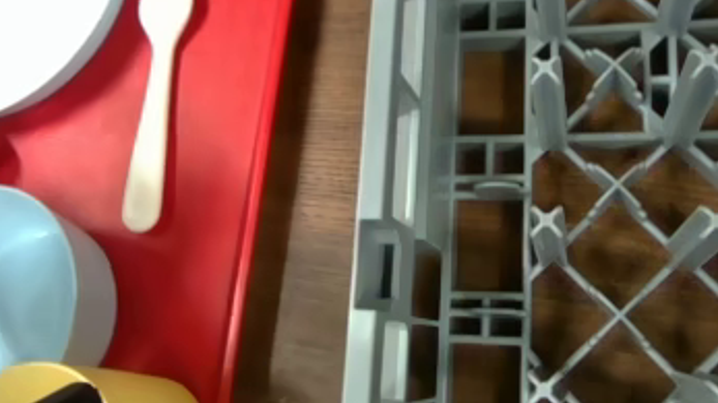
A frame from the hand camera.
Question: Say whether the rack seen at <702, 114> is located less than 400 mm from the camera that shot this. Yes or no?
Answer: yes

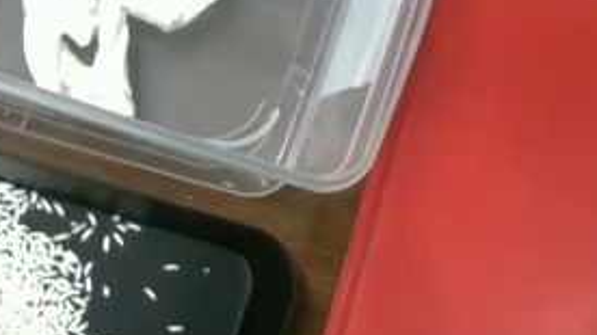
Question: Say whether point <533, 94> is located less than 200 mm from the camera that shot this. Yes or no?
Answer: no

